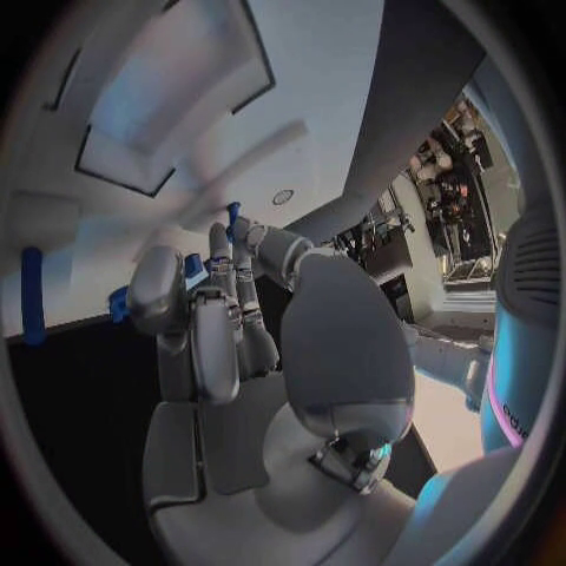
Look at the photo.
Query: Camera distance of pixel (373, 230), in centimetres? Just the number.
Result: 124.1
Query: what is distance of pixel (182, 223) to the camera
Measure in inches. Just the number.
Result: 4.5
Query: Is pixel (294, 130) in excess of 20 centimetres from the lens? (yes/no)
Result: no
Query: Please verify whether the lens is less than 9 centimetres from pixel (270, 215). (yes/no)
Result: no
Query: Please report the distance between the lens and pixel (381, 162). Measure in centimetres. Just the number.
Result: 17.0
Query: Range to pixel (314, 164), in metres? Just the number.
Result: 0.126
